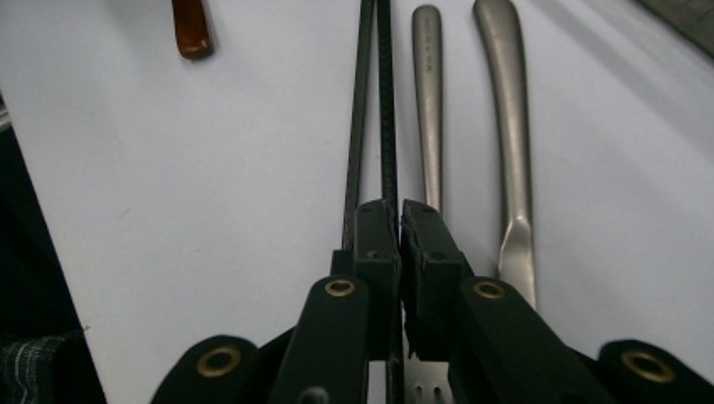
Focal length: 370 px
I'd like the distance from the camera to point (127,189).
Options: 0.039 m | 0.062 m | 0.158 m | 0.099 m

0.158 m

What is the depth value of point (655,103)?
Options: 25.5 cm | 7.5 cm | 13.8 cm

13.8 cm

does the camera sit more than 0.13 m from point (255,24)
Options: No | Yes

Yes

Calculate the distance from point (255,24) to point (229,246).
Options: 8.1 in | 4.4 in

4.4 in

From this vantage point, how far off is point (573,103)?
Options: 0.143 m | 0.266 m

0.143 m

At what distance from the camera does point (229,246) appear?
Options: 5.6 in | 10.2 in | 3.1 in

5.6 in

